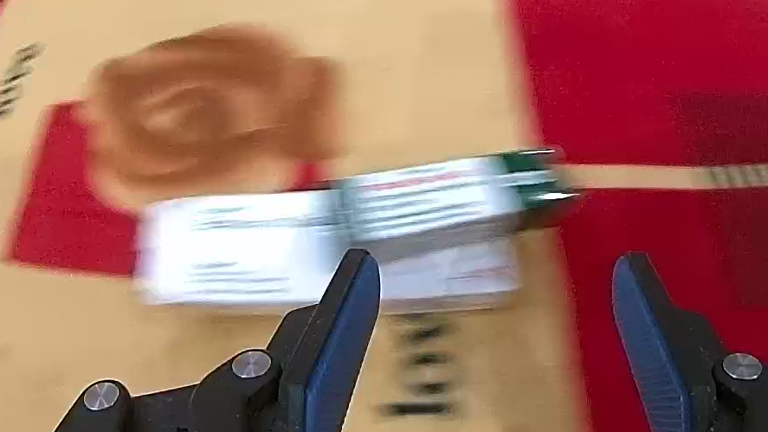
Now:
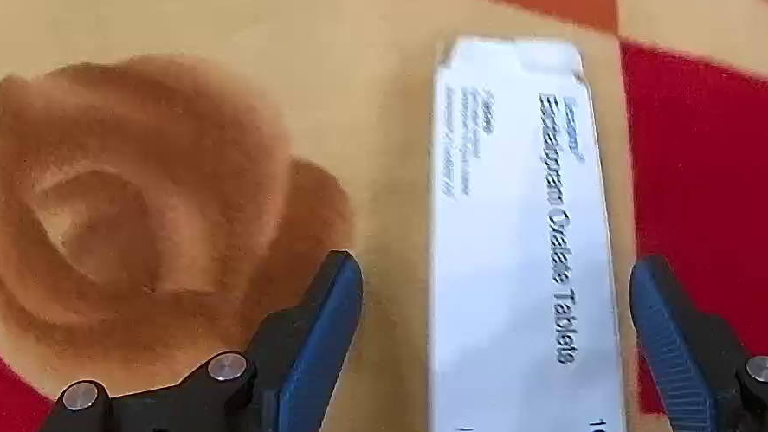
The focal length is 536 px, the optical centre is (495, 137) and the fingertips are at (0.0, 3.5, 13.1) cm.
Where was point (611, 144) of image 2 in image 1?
[501, 26]
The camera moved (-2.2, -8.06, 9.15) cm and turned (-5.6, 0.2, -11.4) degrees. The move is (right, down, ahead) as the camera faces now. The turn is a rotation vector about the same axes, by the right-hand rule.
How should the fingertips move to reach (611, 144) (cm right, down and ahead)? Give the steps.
Same point in image 1: (501, 26)
Lens distortion: small
Corrected for the turn = (501, 26) rotated by (5.6, -0.2, 11.4) degrees = (527, -26)
Disparity in y = -26 - 144 = -170 px
Pixels from centre = -26 - 137 = -163 px
Depth = (focal length × move down - pixels from centre × move ahead) / disparity = (536 × (-8.06) - (-163) × 9.15) / (-170) = (-4320.16 - (-1491.45)) / (-170) = -2828.71 / (-170) = 16.6 cm
Right of the camera = (x - centre x) × depth / focal length = (611 - 495) × 16.6 / 536 = 3.6 cm
Down from the camera = (y - centre y) × depth / focal length = (144 - 137) × 16.6 / 536 = 0.2 cm
From the fingertips = (right, down, depth) - fingertips = (3.6, 0.2, 16.6) - (0.0, 3.5, 13.1) = (3.6, -3.3, 3.5) cm
Between the fingers? no
